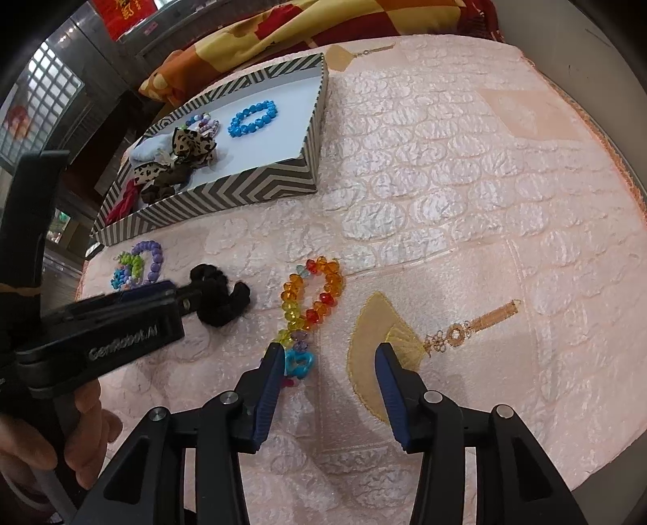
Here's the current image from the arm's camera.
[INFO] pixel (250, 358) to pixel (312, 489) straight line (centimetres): 9.2
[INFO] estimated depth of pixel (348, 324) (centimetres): 13.8
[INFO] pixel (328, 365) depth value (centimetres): 13.4
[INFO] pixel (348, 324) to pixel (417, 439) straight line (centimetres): 8.2
